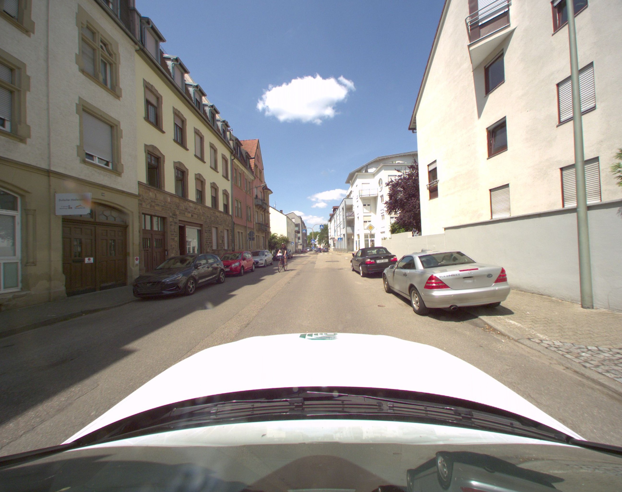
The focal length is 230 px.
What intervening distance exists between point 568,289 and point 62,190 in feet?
47.6

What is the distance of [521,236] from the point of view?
6.07 m

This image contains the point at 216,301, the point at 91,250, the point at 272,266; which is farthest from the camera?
the point at 272,266

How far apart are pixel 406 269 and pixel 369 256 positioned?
503 cm

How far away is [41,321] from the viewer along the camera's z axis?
17.8 feet

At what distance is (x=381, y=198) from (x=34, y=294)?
37281mm

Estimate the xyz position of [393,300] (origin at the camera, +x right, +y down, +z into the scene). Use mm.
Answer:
(2118, 1492, 6326)

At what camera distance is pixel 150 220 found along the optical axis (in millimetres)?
13323

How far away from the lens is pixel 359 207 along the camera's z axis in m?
39.7

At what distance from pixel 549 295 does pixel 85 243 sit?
14582 mm

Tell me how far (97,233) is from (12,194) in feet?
8.73

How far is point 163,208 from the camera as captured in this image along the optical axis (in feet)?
42.4

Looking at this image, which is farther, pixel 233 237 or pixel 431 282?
pixel 233 237

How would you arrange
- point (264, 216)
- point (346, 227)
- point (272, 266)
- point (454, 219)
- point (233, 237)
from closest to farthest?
point (454, 219) → point (272, 266) → point (233, 237) → point (264, 216) → point (346, 227)

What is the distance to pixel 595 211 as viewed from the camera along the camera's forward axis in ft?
14.5

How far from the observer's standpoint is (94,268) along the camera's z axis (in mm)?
9161

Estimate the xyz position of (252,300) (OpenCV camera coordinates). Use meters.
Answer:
(-1.83, 1.59, 6.73)

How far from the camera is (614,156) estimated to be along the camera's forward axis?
13.4 ft

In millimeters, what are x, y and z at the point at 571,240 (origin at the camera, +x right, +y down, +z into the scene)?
(5367, -91, 4878)

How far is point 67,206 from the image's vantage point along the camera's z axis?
25.0 ft

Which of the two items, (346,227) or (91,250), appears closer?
(91,250)

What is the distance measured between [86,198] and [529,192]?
15272 mm
